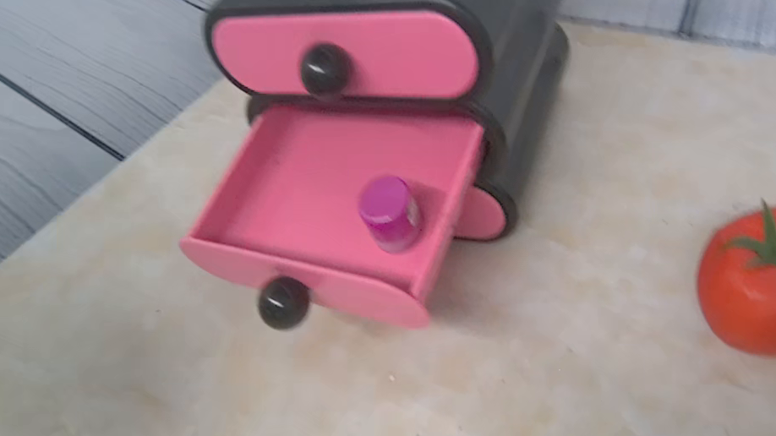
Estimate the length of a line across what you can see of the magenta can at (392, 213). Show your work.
Physical size ≈ 4.1 cm
Edge pixels: (371, 180), (411, 244)
Size in pixels = √((411 − 371)² + (244 − 180)²) = 75 px
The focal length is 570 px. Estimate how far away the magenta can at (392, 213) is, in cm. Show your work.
Distance from the camera = focal length × physical size ÷ size in pixels = 570 × 4.1 ÷ 75 = 31.2 cm
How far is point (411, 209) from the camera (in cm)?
32.4
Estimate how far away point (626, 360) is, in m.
0.339
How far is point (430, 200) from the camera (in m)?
0.339
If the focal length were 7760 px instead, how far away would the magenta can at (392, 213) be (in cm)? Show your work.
Distance from the camera = focal length × physical size ÷ size in pixels = 7760 × 4.1 ÷ 75 = 424.2 cm
